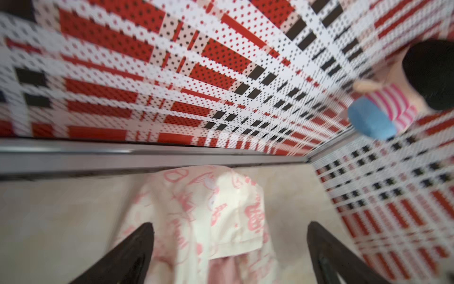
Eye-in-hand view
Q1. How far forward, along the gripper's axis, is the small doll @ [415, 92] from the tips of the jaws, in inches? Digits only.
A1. 8.0

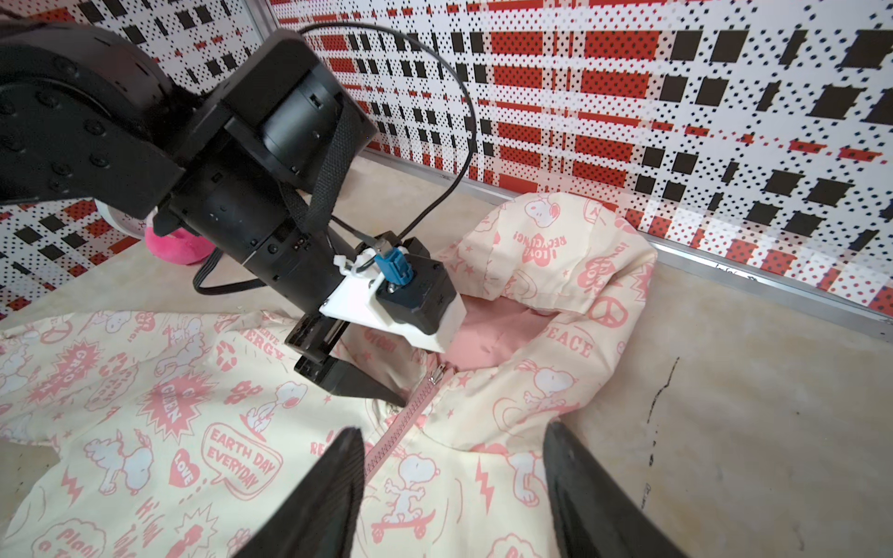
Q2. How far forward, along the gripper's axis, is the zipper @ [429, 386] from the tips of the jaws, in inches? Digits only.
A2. 5.6

